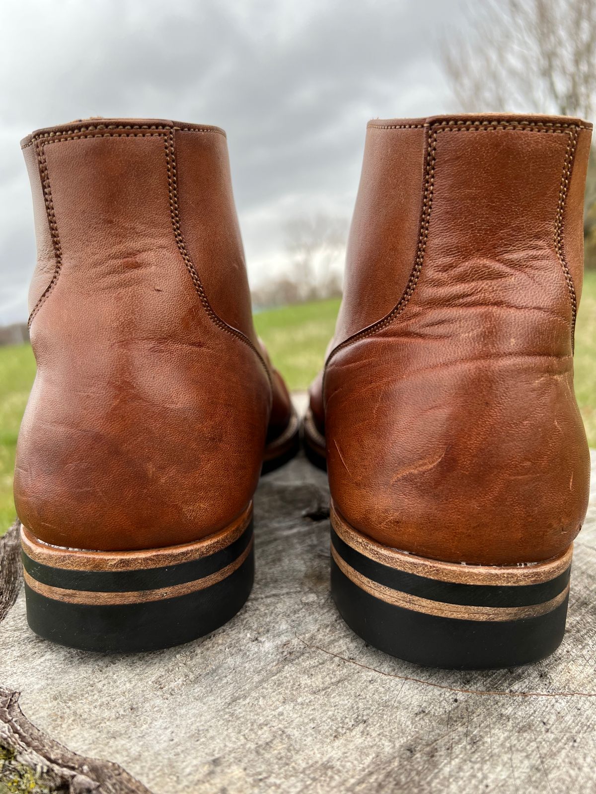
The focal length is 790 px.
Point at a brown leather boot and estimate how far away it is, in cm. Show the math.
Pixel: (141, 389)
Edge pixels: (133, 119), (141, 647)
Apparent size = √((141 − 133)² + (647 − 119)²) = 528 px
Actual size ≈ 16.7 cm
Depth = focal length × actual size ÷ apparent size = 790 × 16.7 ÷ 528 = 25.0 cm
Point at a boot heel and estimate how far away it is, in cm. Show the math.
Pixel: (448, 604)
Edge pixels: (332, 583), (562, 626)
Apparent size = √((562 − 332)² + (626 − 583)²) = 234 px
Actual size ≈ 7.1 cm
Depth = focal length × actual size ÷ apparent size = 790 × 7.1 ÷ 234 = 24.0 cm
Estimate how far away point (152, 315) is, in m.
0.252
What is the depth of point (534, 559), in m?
0.239
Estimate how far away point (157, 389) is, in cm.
25.0
